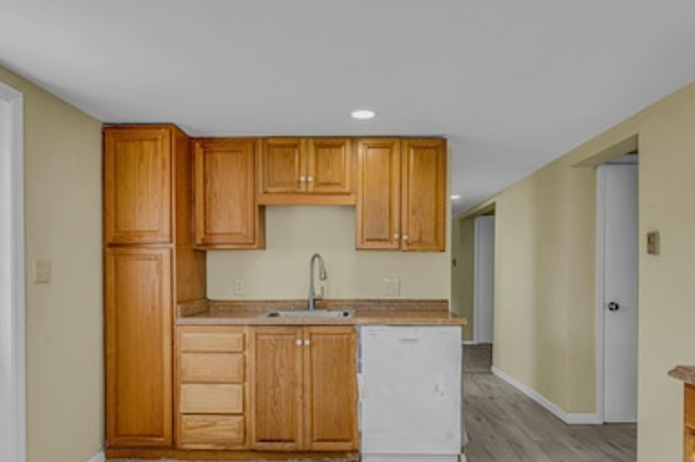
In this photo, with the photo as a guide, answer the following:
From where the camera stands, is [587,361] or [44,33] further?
[587,361]

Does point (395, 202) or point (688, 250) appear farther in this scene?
point (395, 202)

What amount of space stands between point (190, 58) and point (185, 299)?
1747mm

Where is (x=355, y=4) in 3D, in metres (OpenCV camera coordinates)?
(0.03, -0.82, 2.03)

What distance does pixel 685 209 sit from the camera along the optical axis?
2.89 m

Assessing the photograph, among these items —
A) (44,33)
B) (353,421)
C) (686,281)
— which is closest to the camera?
(44,33)

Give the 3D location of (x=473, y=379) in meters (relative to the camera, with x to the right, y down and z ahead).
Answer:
(1.45, 1.73, 6.05)

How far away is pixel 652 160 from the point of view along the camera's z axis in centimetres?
320

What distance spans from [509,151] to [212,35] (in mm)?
2834

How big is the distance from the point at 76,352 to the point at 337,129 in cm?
219

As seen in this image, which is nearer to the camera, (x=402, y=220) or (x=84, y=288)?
(x=84, y=288)

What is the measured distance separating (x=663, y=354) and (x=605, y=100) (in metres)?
1.47

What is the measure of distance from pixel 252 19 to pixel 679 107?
230 cm

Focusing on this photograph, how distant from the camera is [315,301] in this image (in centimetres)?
409

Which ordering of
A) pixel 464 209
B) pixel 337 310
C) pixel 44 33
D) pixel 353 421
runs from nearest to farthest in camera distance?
pixel 44 33 < pixel 353 421 < pixel 337 310 < pixel 464 209

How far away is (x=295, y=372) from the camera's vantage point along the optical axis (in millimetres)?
3440

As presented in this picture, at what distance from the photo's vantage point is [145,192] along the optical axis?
3537 millimetres

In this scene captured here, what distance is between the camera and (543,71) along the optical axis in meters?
2.66

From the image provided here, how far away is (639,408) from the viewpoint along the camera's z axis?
3.21 m

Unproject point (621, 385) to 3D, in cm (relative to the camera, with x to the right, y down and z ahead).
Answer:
(222, 126, 426)

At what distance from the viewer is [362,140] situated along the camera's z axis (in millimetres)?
3872

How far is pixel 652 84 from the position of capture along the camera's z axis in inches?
113

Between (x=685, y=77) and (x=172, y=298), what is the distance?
317cm
